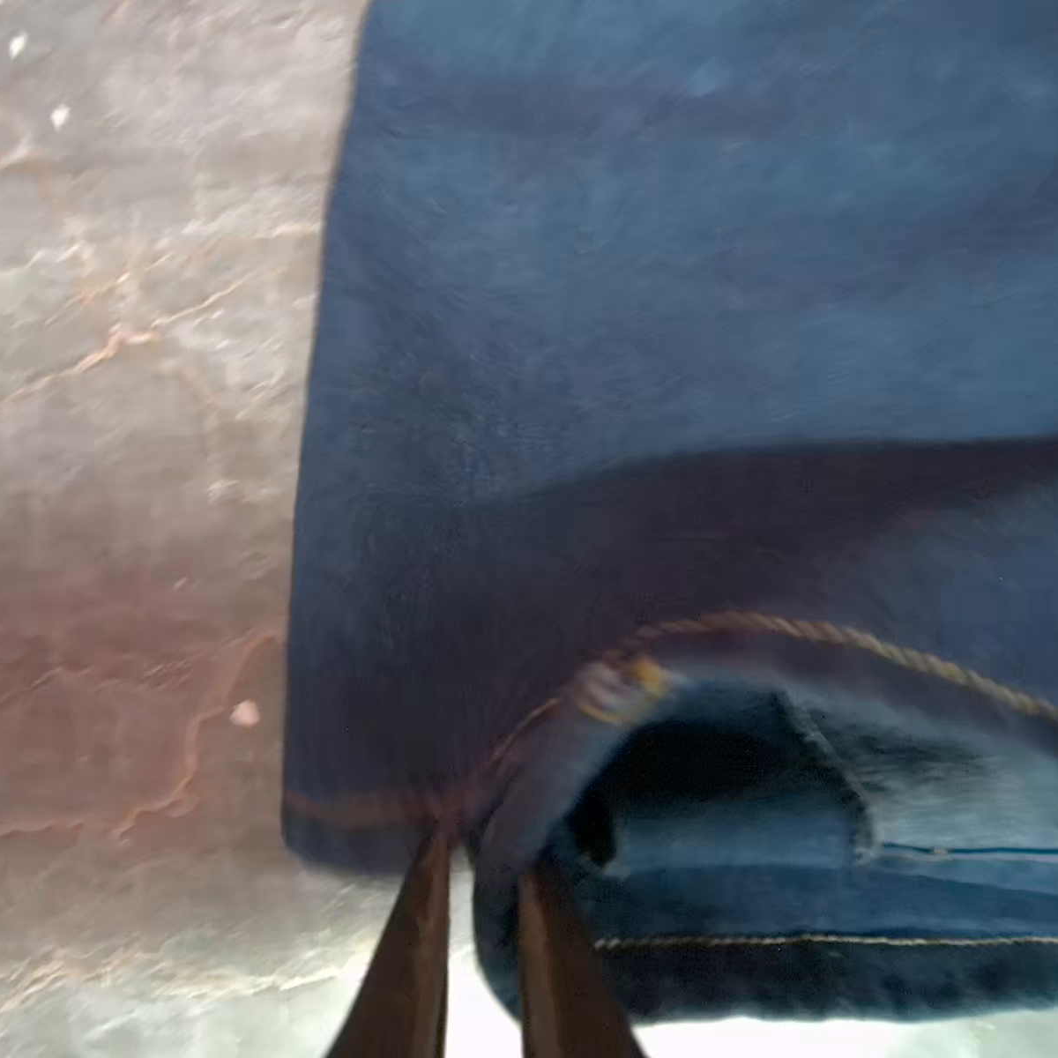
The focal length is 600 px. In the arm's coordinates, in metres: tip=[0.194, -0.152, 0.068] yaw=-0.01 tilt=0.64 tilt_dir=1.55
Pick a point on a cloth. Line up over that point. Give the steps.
Cloth: at (803, 416)
Spot straight below the gripper: (478, 865)
Error right in the picture ~ 0.079 m
Error up in the picture ~ 0.082 m
Picture right, in the arm's axes = (cos(yaw), sin(yaw)) = (cos(-0.01), sin(-0.01)) = (1.000, -0.010)
Picture up, in the arm's axes = (-sin(yaw), cos(yaw)) = (0.010, 1.000)
Move = error right * picture right + error up * picture up = 0.079 * (1.000, -0.010) + 0.082 * (0.010, 1.000) = (0.080, 0.081) m
Goal = tip + move = (0.194, -0.152) + (0.080, 0.081) = (0.274, -0.071) m
Length of the move = sqrt(0.080**2 + 0.081**2) = 0.114 m
Lined up before moving (within 0.02 m)? 0.114 >= 0.02, so no
